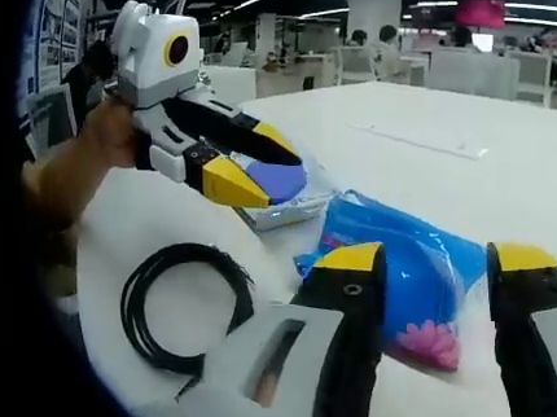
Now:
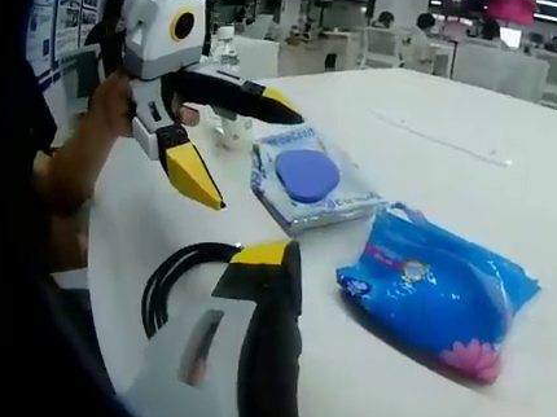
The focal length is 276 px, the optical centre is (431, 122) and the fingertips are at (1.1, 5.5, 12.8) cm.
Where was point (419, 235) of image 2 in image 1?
[366, 215]
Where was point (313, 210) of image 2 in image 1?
[277, 208]
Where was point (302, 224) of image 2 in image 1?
[267, 221]
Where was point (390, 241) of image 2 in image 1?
[341, 226]
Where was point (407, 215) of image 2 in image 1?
[358, 199]
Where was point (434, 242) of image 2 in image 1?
[382, 222]
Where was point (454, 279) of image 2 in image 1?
[403, 257]
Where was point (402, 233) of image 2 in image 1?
[352, 217]
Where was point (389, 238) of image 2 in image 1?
[340, 223]
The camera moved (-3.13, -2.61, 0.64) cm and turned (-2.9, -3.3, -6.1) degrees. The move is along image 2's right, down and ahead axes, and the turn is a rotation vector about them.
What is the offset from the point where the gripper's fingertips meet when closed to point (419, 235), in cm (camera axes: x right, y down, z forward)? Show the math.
In image 1: (366, 215)
Lens distortion: small
Corrected for the turn = (366, 215) rotated by (2.9, 3.3, 6.1) degrees = (375, 192)
Parallax in x = 375 - 419 = -44 px
Pixels from centre = 375 - 431 = -56 px
Depth = (focal length · move right - pixels from centre · move ahead) / parallax = (276 · (-3.13) - (-56) · 0.64) / (-44) = (-863.88 - (-35.84)) / (-44) = -828.04 / (-44) = 18.8 cm
Right of the camera ≈ -0.9 cm
Down from the camera ≈ 8.2 cm
Offset = (right, down, depth) - fingertips = (-0.9, 8.2, 18.8) - (1.1, 5.5, 12.8) = (-2.0, 2.7, 6.0) cm
If I closed now, would that point be between the fingertips? no
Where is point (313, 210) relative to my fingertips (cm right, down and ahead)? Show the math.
In image 1: (277, 208)
Lens distortion: large, but it mostly cancels out here
Corrected for the turn = (277, 208) rotated by (2.9, 3.3, 6.1) degrees = (292, 175)
Parallax in y = 175 - 210 = -35 px
Pixels from centre = 175 - 122 = 53 px
Depth = (focal length · move down - pixels from centre · move ahead) / parallax = (276 · (-2.61) - 53 · 0.64) / (-35) = (-720.36 - 33.92) / (-35) = -754.28 / (-35) = 21.6 cm
Right of the camera ≈ -10.2 cm
Down from the camera ≈ 7.6 cm
Offset = (right, down, depth) - fingertips = (-10.2, 7.6, 21.6) - (1.1, 5.5, 12.8) = (-11.3, 2.1, 8.8) cm
If I closed now, would that point be between the fingertips? no
